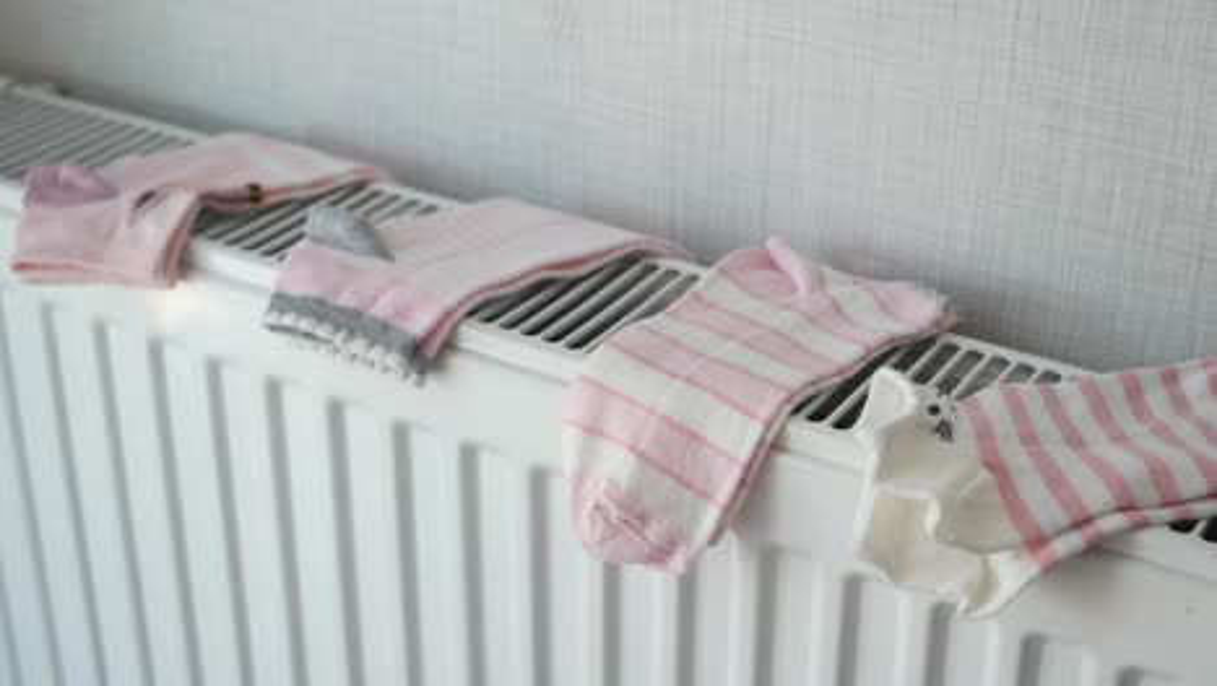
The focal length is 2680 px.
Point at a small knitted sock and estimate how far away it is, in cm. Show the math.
Pixel: (430, 274)
Edge pixels: (269, 310), (680, 248)
Size in pixels = √((680 − 269)² + (310 − 248)²) = 416 px
True size ≈ 13.6 cm
Distance = focal length × true size ÷ size in pixels = 2680 × 13.6 ÷ 416 = 87.6 cm
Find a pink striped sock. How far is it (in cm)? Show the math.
Pixel: (716, 396)
Edge pixels: (575, 515), (851, 276)
Size in pixels = √((851 − 575)² + (515 − 276)²) = 365 px
True size ≈ 10.9 cm
Distance = focal length × true size ÷ size in pixels = 2680 × 10.9 ÷ 365 = 80.0 cm
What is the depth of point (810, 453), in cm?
78.6
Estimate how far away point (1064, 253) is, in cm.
85.0
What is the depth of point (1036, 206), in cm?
85.1
